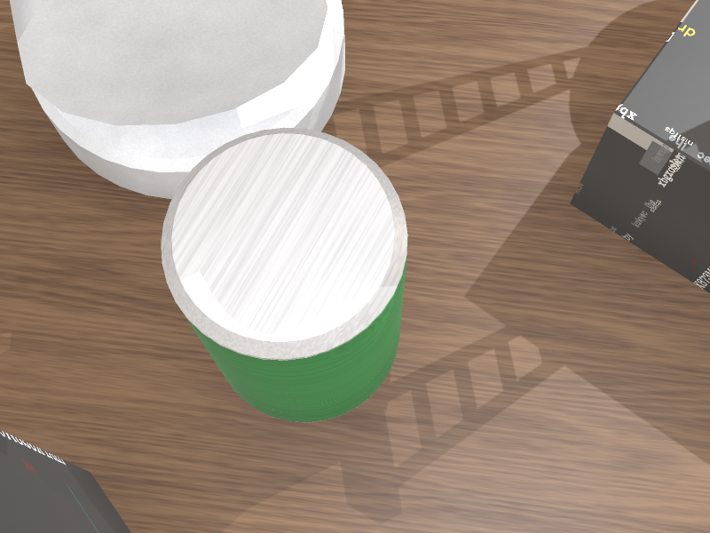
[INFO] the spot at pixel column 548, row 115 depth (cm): 42.2
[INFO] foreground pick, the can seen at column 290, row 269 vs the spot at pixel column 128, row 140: can seen at column 290, row 269
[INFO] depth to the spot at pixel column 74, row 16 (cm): 29.2
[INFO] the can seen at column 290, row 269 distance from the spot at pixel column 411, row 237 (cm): 12.8
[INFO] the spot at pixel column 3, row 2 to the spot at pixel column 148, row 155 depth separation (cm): 6.6
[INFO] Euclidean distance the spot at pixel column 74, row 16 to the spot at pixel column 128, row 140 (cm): 9.4
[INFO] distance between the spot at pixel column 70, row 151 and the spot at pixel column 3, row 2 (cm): 8.5
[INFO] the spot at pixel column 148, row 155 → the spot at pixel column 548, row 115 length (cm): 17.1
